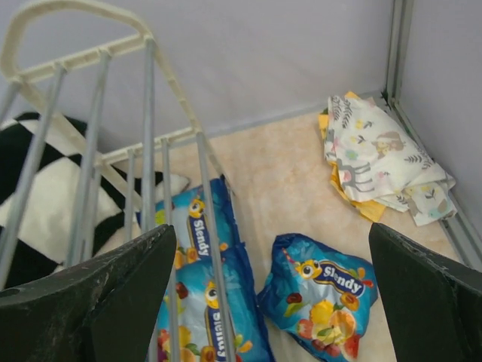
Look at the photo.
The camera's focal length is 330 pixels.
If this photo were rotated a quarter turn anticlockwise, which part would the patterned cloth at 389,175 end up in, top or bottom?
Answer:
Top.
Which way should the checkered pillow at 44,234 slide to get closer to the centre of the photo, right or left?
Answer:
Right.
